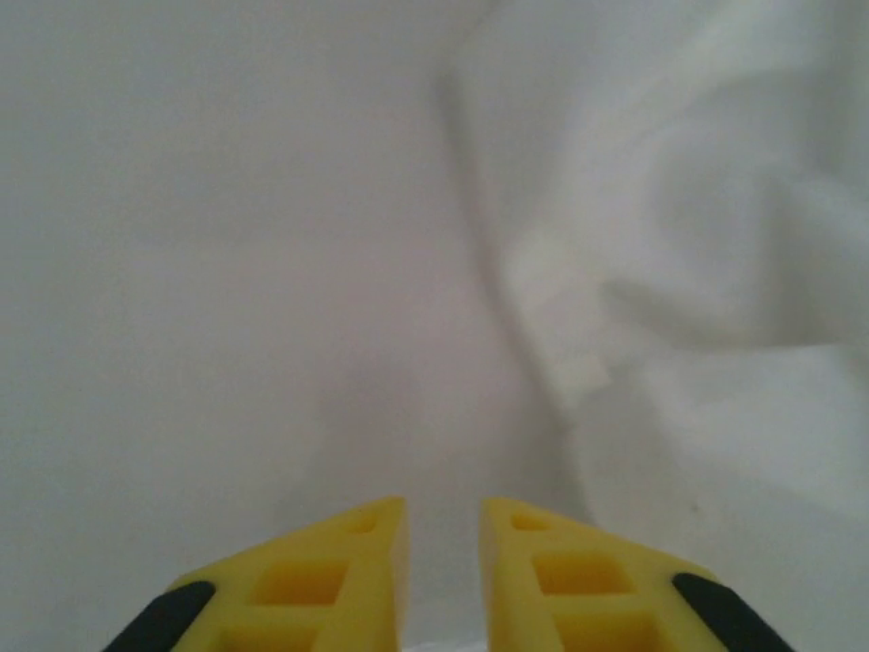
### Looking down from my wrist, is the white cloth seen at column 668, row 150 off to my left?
no

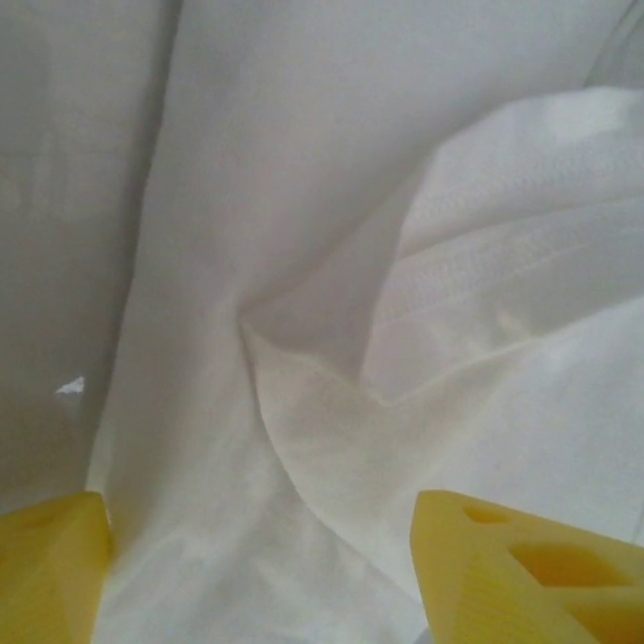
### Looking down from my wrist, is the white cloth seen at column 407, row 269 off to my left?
no

